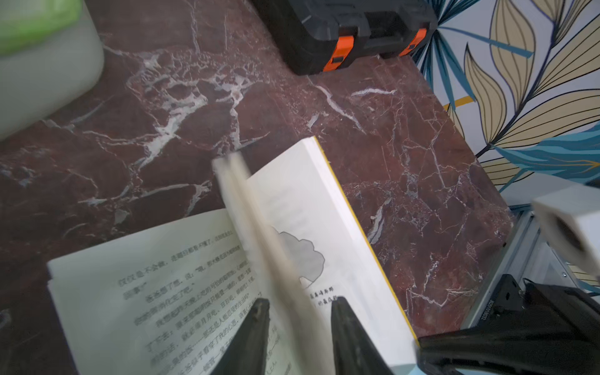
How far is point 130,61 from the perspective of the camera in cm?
24.6

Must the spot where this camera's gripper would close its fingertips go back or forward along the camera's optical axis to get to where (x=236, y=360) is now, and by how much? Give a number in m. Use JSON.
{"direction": "back", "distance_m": 0.034}

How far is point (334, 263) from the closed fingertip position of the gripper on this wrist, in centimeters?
5.0

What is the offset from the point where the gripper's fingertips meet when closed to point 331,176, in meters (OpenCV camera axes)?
(0.021, -0.057, 0.043)

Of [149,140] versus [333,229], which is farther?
[149,140]

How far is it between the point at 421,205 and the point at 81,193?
445mm

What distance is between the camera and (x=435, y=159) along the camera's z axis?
0.420 meters

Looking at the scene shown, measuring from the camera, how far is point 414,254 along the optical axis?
323 mm

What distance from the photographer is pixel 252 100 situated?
29.5cm

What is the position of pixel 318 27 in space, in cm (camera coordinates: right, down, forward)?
(2.6, -20.0, 28.0)

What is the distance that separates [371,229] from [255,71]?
10.93 inches

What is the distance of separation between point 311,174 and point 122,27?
30.5 centimetres

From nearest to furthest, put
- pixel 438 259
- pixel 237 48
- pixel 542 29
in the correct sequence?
pixel 237 48
pixel 438 259
pixel 542 29

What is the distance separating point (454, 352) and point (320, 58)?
0.333 meters

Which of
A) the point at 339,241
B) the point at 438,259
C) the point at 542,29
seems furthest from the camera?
the point at 542,29

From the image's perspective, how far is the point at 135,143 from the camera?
222 millimetres

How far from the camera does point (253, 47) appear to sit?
1.069 feet

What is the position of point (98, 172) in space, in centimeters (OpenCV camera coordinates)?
(-19.4, -1.2, 20.2)

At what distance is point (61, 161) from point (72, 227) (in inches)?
2.37

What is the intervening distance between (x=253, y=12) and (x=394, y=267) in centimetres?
43.7

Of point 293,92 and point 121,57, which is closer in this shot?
point 121,57

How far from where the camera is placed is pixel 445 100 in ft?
1.794

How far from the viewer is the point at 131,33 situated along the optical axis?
257 mm

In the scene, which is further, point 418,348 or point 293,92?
point 293,92

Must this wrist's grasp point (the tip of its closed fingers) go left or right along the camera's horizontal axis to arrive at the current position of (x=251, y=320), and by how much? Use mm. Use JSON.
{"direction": "left", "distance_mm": 18}

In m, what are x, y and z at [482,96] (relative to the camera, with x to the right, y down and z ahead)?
(0.426, -0.196, 0.486)

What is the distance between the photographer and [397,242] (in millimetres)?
318
